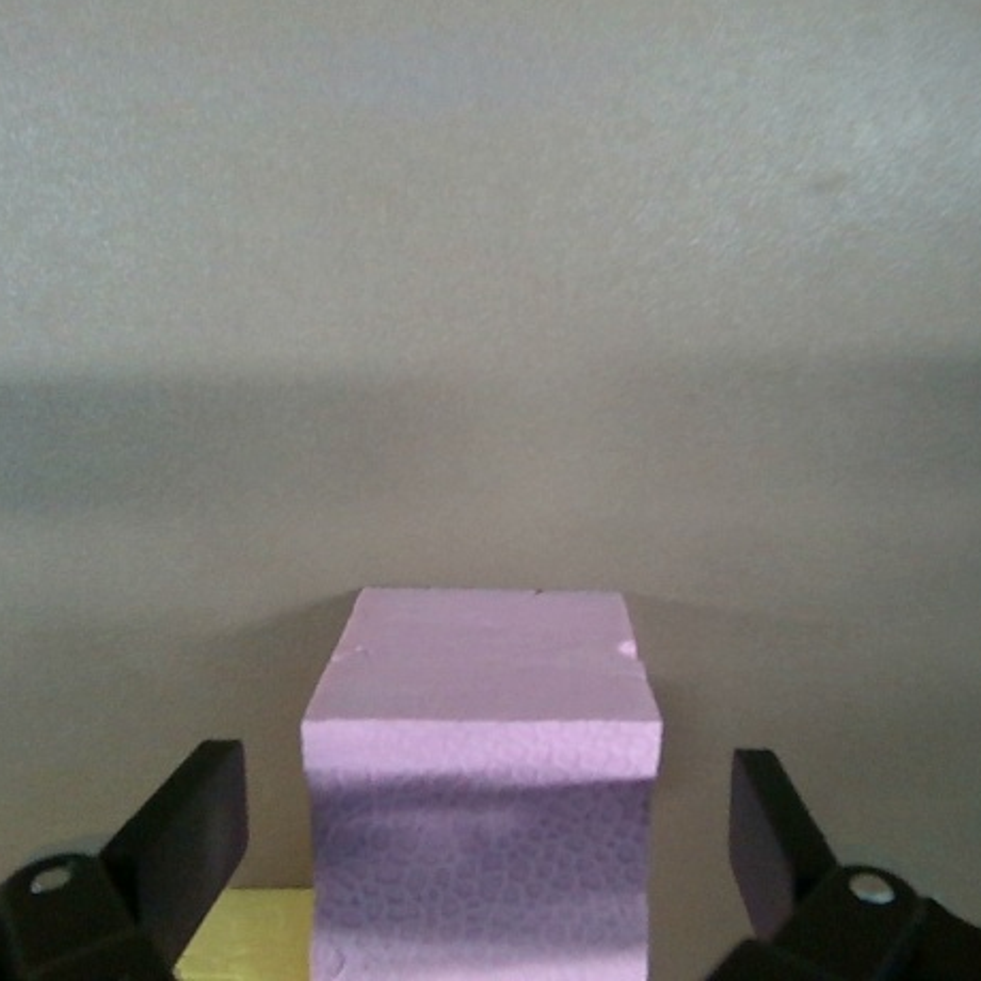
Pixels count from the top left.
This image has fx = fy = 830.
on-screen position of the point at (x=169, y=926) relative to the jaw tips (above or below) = below
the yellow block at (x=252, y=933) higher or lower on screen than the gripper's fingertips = lower
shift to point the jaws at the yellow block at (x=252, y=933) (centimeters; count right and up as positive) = [-5.7, -4.5]
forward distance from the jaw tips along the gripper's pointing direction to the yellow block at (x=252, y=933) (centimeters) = 2.2
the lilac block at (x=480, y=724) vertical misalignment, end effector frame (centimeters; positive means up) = 2.8
